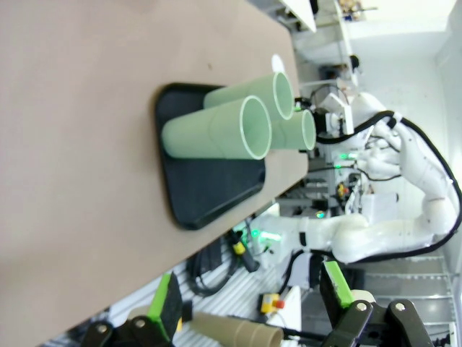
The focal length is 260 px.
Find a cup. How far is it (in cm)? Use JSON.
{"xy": [229, 130], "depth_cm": 32.8}
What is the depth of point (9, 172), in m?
0.219
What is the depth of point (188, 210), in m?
0.463
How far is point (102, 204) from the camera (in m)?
0.325
